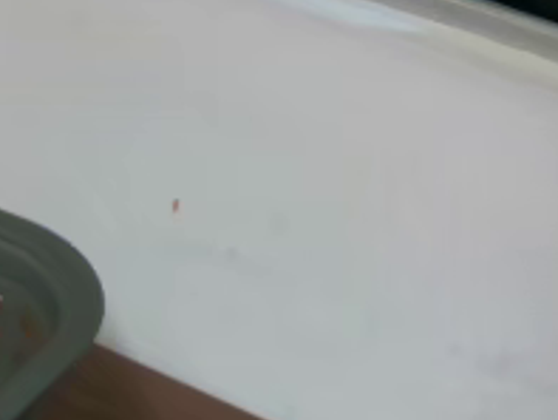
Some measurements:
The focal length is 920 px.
Question: dist the surface at 338,7 to the surface at 239,114, in centimetres?
Answer: 10.6

Question: Say whether the surface at 400,49 is located less than 100 cm from the camera that shot this. Write 1 for yes and 0 for no.
Answer: 1

Question: What is the true 3D distance from the surface at 165,202 to the surface at 494,350, in centimetres?
Answer: 27.2

Question: How far from the camera would you say the surface at 338,7 is, in centimetres?
Answer: 62.0

Question: In this image, is the surface at 494,350 over 30 cm away from the camera? Write 1 for yes and 0 for no.
Answer: 1

Question: is the surface at 366,46 nearer to camera compared to the surface at 165,202
Write 1 for yes and 0 for no.
Answer: 1

Question: How far off is the surface at 550,305 from whoever took this picture, in centimetres?
Answer: 66.2

Question: 130 cm — is the surface at 239,114 closer than that to the camera? Write 1 for yes and 0 for no.
Answer: 1

